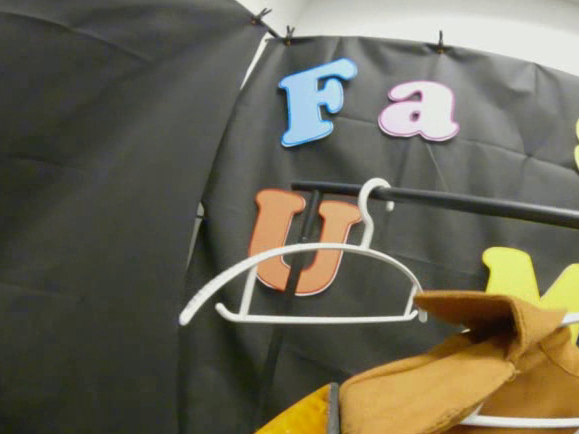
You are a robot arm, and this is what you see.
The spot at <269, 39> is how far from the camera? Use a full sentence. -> Measured from the camera, the spot at <269, 39> is 1087 millimetres away.
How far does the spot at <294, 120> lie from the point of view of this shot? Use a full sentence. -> In camera coordinates, the spot at <294, 120> has a depth of 954 millimetres.
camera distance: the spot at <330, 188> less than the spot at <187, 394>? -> yep
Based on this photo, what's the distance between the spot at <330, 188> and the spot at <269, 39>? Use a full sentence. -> As the crow flies, the spot at <330, 188> to the spot at <269, 39> is 1019 millimetres.
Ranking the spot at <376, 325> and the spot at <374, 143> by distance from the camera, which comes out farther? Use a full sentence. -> Looking at the spot at <376, 325> and the spot at <374, 143>, the one further back is the spot at <374, 143>.
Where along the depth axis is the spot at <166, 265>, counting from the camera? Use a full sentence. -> The spot at <166, 265> sits 846 millimetres from the camera.
